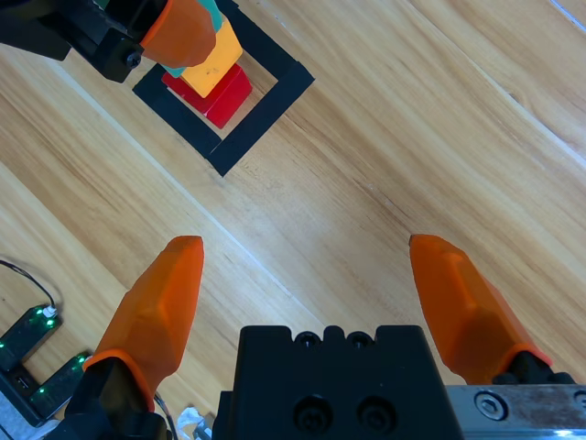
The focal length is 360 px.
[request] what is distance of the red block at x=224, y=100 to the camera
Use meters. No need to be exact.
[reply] 0.25
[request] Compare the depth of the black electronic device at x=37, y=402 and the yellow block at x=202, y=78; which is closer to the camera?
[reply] yellow block
